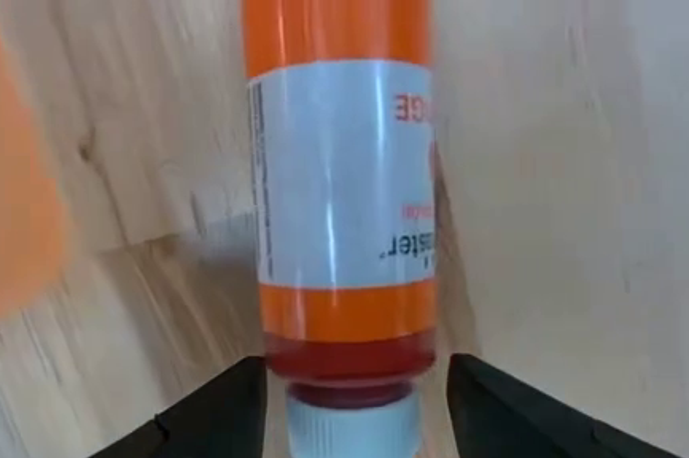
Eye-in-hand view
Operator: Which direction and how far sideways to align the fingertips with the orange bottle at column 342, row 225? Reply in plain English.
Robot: Seen from the wrist camera, the orange bottle at column 342, row 225 is offset from the fingertips by 0.5 cm left.
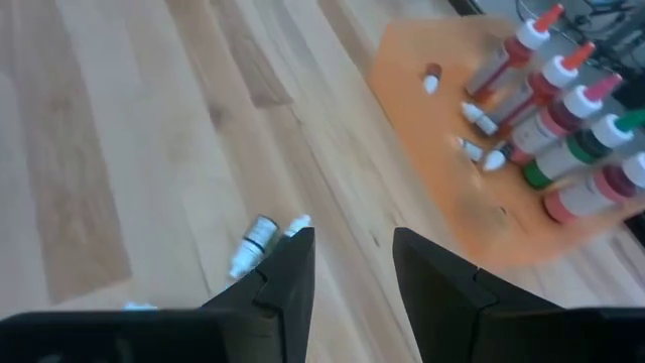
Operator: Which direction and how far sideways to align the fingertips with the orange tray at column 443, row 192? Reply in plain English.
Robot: Seen from the wrist camera, the orange tray at column 443, row 192 is offset from the fingertips by 10.0 cm right.
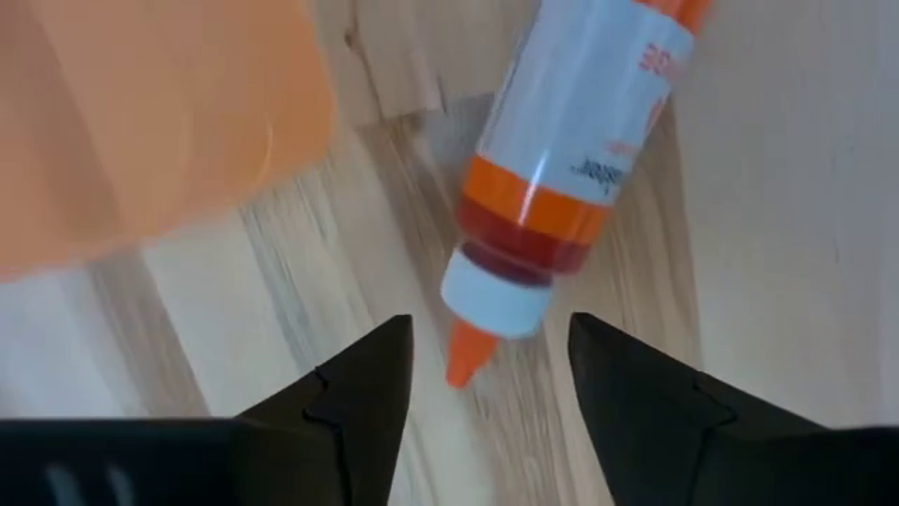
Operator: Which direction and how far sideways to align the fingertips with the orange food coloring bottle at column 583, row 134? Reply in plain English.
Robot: Seen from the wrist camera, the orange food coloring bottle at column 583, row 134 is offset from the fingertips by 1.5 cm right.
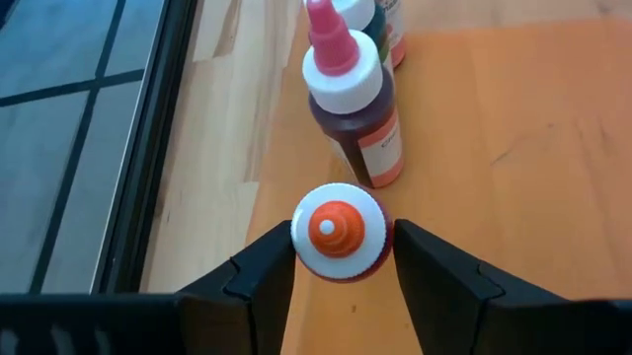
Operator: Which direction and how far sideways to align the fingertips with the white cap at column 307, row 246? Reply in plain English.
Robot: Seen from the wrist camera, the white cap at column 307, row 246 is offset from the fingertips by 1.3 cm left.
